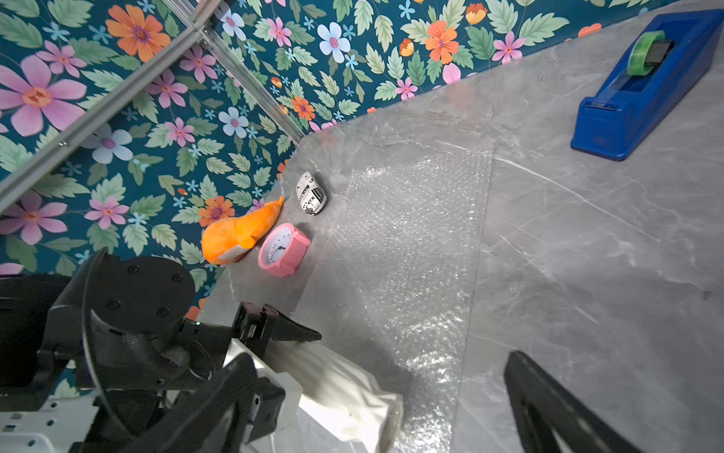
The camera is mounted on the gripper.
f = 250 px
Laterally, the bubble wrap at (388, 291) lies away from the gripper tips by two centimetres right.
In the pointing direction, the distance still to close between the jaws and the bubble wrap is twenty-three centimetres.
